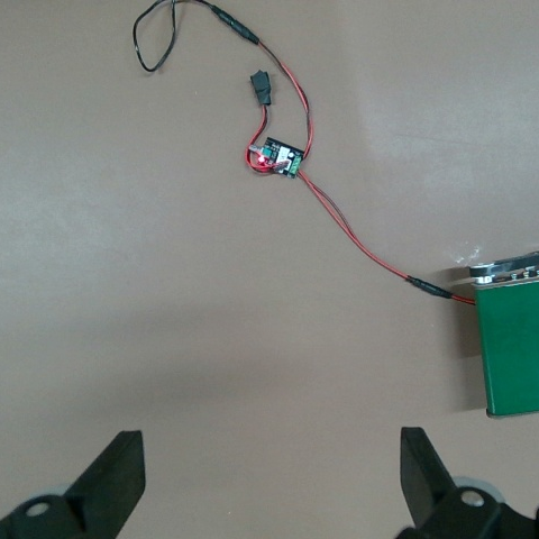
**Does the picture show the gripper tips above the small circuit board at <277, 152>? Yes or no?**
no

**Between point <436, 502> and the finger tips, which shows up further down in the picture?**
point <436, 502>

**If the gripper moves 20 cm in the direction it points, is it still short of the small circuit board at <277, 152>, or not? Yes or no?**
yes

